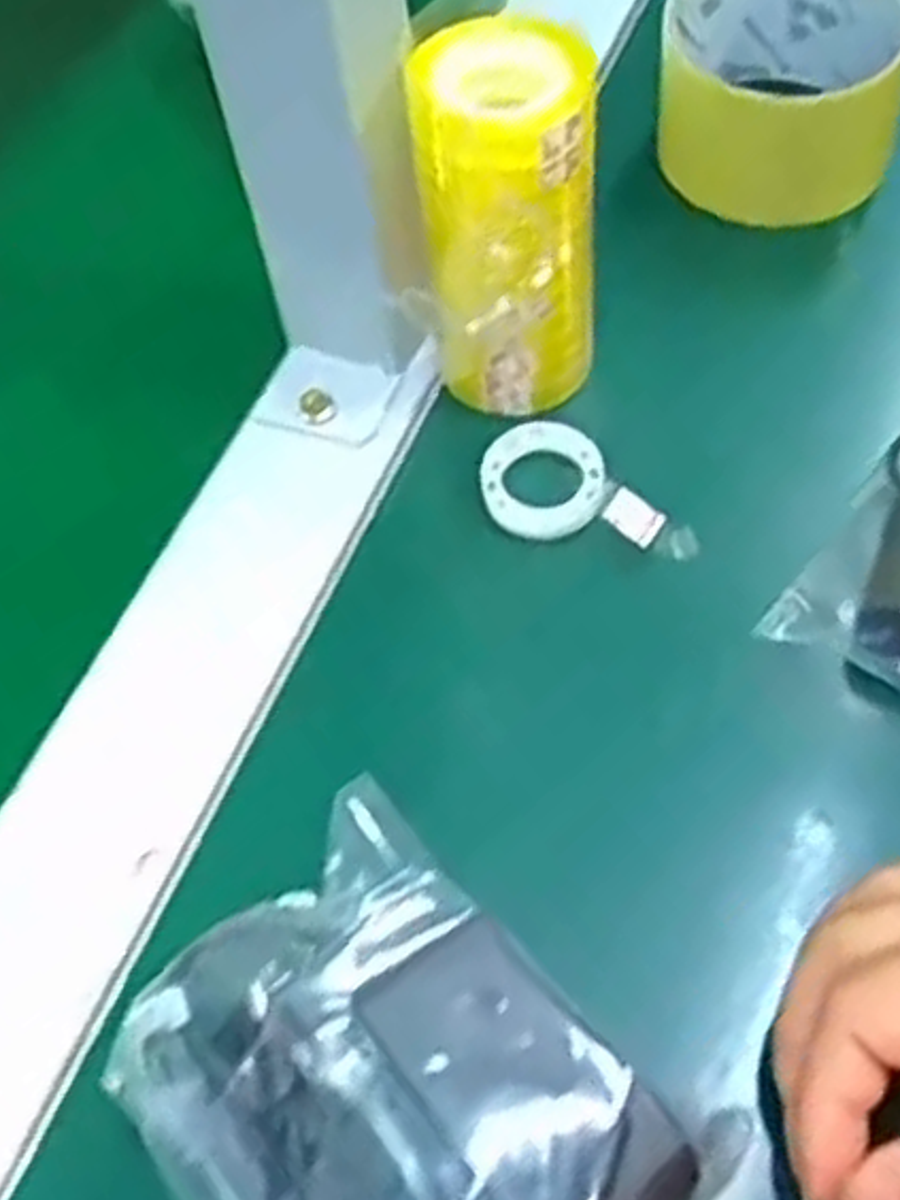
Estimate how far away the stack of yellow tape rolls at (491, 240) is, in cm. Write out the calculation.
Opposite edges: (501, 12), (501, 415)
Actual size: about 11.5 cm
Size in pixels = 415 - 12 = 403 px
Focal length: about 1370 px
Depth = focal length * actual size / size in pixels = 1370 * 11.5 / 403 = 39.1 cm
